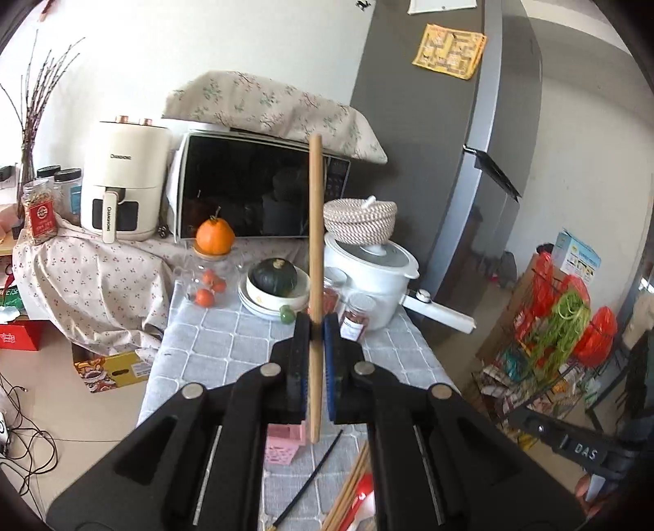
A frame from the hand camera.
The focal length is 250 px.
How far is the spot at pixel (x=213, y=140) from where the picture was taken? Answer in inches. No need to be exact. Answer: Looks like 18in.
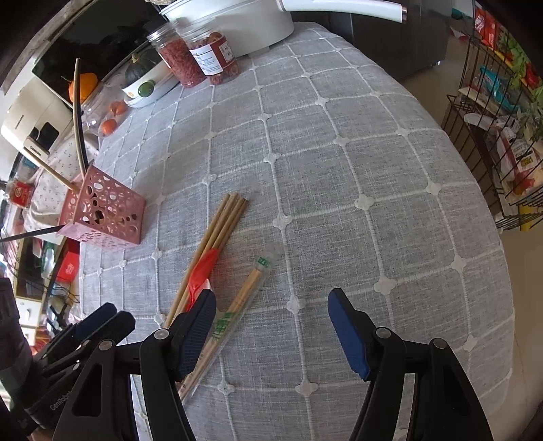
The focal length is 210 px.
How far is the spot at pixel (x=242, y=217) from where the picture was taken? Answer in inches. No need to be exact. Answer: Looks like 7in.
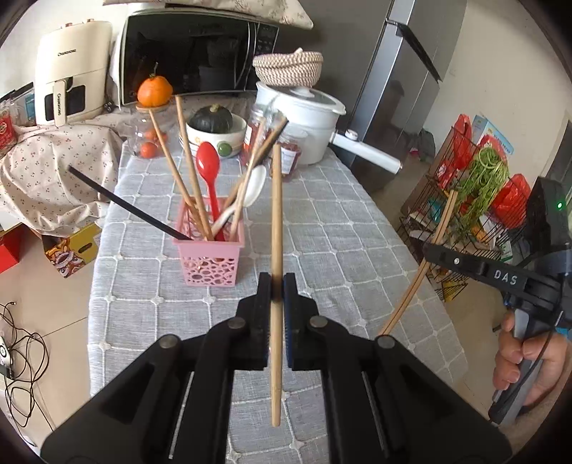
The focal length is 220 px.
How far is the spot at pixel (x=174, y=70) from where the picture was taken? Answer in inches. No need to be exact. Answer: Looks like 16in.
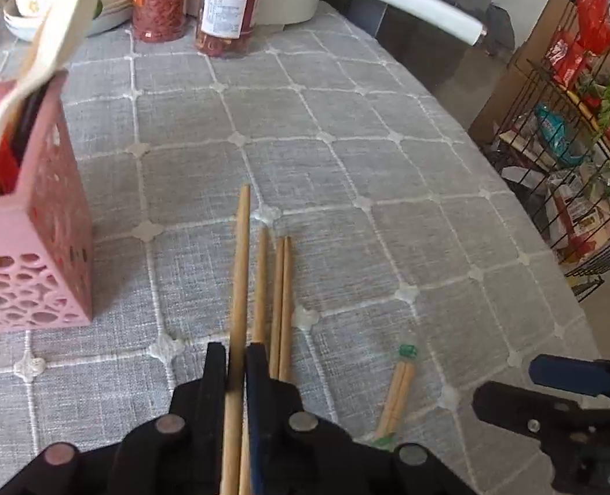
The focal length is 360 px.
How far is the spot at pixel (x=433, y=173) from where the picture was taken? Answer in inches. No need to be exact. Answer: Looks like 12in.
